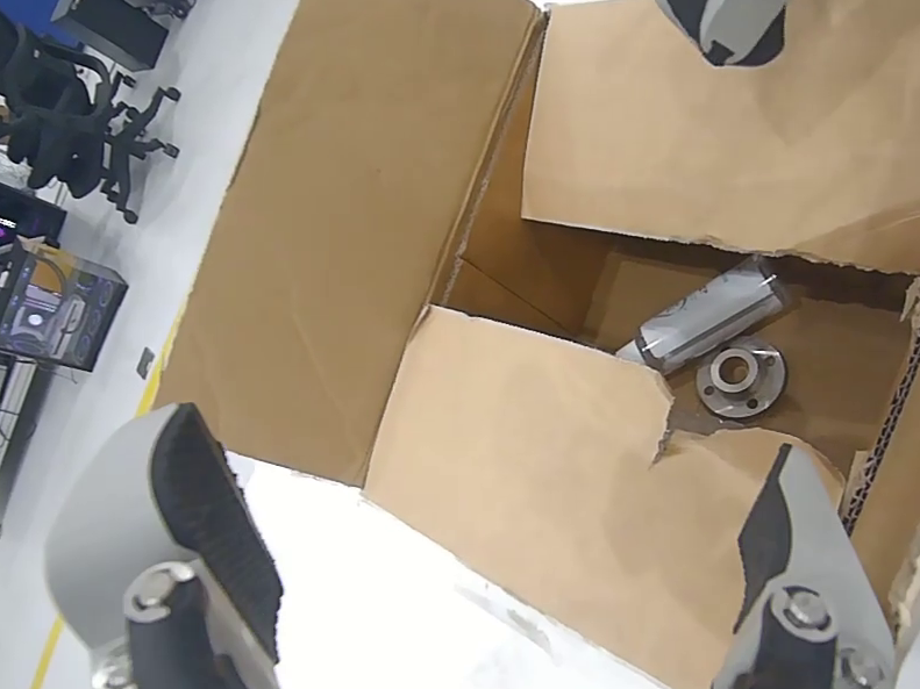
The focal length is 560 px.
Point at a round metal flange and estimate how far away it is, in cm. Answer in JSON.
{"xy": [744, 378], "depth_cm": 36.9}
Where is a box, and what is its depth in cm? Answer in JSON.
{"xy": [471, 186], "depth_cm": 31.3}
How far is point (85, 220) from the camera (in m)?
3.121
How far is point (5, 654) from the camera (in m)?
2.627
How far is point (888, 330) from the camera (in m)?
0.330
